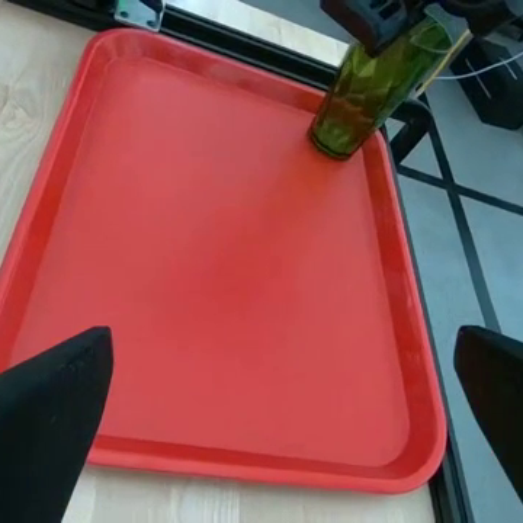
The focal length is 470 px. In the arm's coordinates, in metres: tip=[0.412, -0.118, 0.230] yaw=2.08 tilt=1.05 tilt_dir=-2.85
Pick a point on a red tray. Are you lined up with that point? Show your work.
Red tray: pixel (211, 240)
Spot straight below the gripper: (125, 509)
Offset right in the image ~ 0.043 m
Offset up in the image ~ 0.214 m
Image right, in the arm's axes = (cos(yaw), sin(yaw)) = (cos(2.08), sin(2.08)) = (-0.487, 0.873)
Image up, in the arm's axes = (-sin(yaw), cos(yaw)) = (-0.873, -0.487)
Move = offset right * image right + offset up * image up = 0.043 * (-0.487, 0.873) + 0.214 * (-0.873, -0.487) = (-0.208, -0.067) m
Target = tip + move = (0.412, -0.118) + (-0.208, -0.067) = (0.204, -0.185) m
Length of the move = sqrt((-0.208)**2 + (-0.067)**2) = 0.219 m
Lined up (within 0.02 m)? 0.219 >= 0.02, so no
